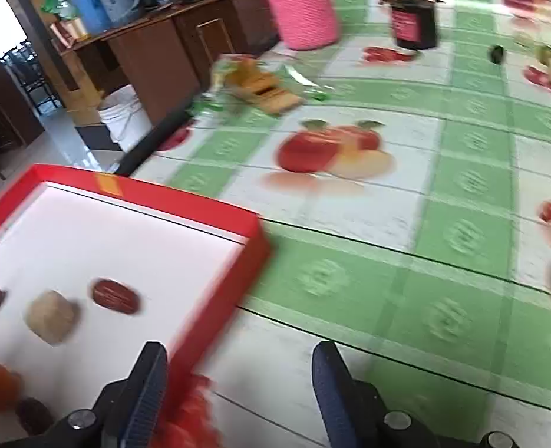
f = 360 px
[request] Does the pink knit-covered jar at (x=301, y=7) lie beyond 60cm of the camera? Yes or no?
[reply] no
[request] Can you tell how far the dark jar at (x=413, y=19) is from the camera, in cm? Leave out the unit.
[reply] 34
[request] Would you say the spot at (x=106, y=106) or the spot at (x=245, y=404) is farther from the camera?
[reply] spot at (x=106, y=106)
